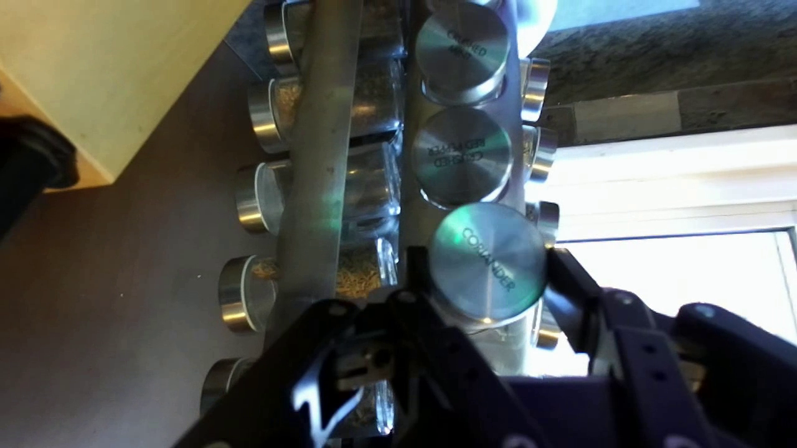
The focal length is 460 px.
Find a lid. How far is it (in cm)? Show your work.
Position in the image: (462, 155)
Opposite edges: (414, 166), (510, 145)
Size in the image = √((510 - 414)² + (166 - 145)²) = 98 px
Actual size ≈ 3.7 cm
Distance from the camera = focal length · actual size / size in the image = 460 · 3.7 / 98 = 17.4 cm
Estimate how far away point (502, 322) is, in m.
0.147
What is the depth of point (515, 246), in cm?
15.3
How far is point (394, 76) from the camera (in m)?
0.201
